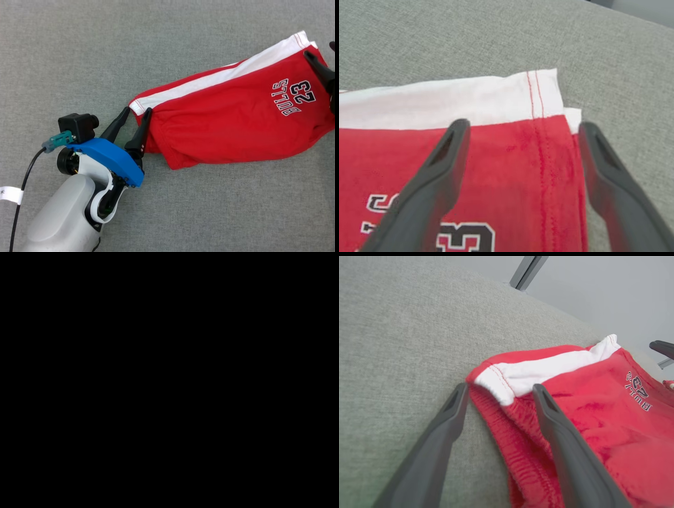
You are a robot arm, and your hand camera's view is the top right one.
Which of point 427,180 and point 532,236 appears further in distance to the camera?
point 532,236

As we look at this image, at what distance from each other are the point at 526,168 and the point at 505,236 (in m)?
0.033

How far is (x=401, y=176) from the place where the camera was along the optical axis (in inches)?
5.70

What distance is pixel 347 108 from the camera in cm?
16.2

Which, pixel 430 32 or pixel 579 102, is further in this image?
pixel 430 32

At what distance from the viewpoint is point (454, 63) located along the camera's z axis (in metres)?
0.181

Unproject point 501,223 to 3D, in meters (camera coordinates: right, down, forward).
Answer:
(-0.002, 0.045, 0.135)

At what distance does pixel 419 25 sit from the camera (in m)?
0.199

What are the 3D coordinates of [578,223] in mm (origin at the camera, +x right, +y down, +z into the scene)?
(34, 45, 132)

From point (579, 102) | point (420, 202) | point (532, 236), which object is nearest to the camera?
point (420, 202)

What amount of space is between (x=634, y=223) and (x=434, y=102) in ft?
0.416

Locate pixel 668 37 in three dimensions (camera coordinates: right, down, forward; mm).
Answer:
(121, -66, 198)

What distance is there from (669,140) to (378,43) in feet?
0.631

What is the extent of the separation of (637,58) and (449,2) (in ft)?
0.467

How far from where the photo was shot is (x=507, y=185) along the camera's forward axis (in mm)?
142

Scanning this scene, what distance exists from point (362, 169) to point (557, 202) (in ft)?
0.321

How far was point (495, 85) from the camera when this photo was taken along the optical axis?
17.0 centimetres

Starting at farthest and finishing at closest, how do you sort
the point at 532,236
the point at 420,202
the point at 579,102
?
the point at 579,102 → the point at 532,236 → the point at 420,202

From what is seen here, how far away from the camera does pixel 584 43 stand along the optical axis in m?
0.191

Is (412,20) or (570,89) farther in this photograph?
(412,20)

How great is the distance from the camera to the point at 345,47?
18.9 centimetres

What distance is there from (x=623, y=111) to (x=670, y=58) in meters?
0.063

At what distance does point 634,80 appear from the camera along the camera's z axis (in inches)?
6.94
